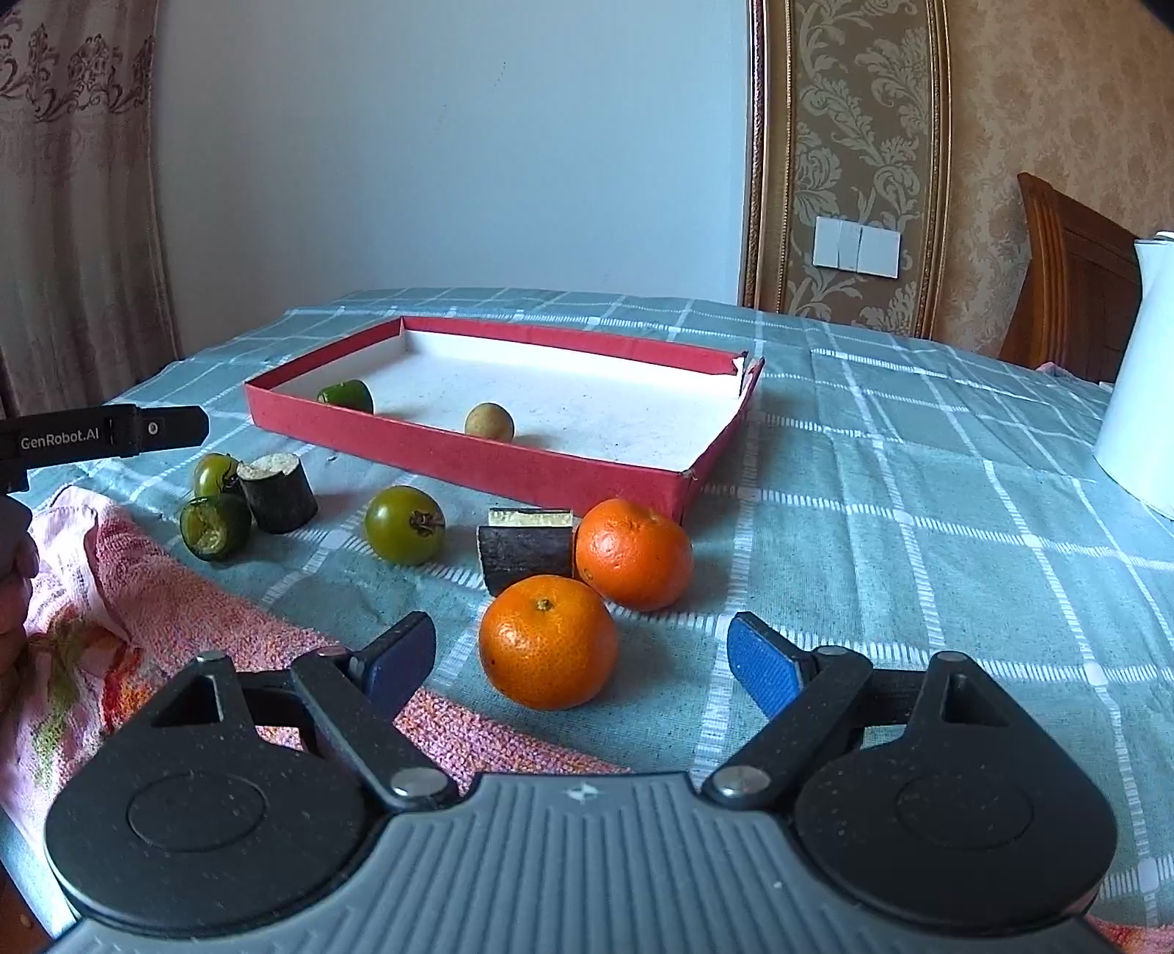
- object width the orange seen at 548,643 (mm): 42
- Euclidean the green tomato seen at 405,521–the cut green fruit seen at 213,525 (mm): 100
